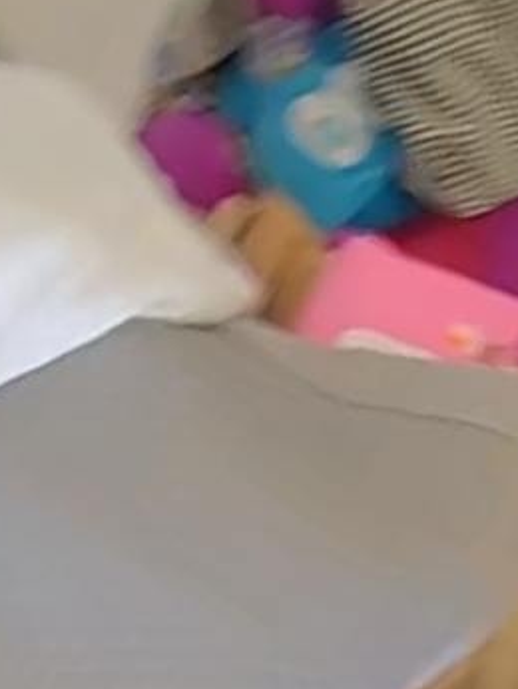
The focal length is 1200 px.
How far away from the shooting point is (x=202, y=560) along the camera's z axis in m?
0.508

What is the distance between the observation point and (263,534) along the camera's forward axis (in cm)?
52.6

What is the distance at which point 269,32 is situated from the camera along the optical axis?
1.146 meters

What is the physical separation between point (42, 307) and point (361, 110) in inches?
26.60

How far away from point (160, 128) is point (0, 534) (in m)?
0.689

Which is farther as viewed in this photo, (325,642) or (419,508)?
(419,508)

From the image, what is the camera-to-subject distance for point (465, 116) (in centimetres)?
109.4

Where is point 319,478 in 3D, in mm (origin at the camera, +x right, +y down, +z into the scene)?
(28, 62, 557)

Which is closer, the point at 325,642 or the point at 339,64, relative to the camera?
the point at 325,642

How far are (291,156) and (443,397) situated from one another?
53.9cm

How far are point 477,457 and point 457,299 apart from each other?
0.128 meters

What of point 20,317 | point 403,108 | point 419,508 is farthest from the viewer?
point 403,108

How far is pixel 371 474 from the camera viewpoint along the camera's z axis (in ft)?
1.879

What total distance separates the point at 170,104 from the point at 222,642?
28.11 inches

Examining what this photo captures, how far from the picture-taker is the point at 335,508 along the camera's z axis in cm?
55.3

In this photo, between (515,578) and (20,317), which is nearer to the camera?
(20,317)

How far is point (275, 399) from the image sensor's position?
57.1 centimetres

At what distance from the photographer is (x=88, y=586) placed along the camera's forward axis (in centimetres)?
49.7

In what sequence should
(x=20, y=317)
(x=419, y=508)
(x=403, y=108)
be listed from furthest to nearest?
(x=403, y=108)
(x=419, y=508)
(x=20, y=317)

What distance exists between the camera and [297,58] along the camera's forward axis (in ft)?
3.725

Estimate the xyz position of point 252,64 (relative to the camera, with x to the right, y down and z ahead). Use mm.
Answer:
(-7, -262, 1140)

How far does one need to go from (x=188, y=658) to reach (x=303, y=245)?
0.314 meters

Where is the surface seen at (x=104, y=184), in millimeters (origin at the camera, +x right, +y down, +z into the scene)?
(-75, -78, 582)
